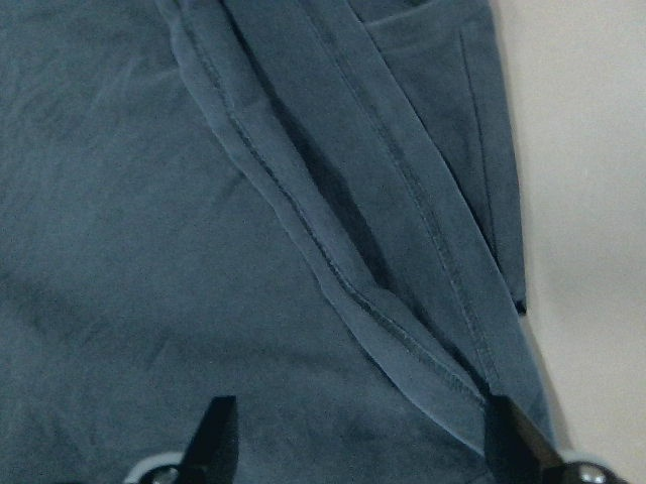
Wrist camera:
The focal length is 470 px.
point column 260, row 295 range from camera - 0.253m
point column 115, row 269 range from camera - 0.281m
point column 202, row 237 range from camera - 0.267m
point column 553, row 437 range from camera - 0.208m
point column 513, row 98 range from camera - 0.234m
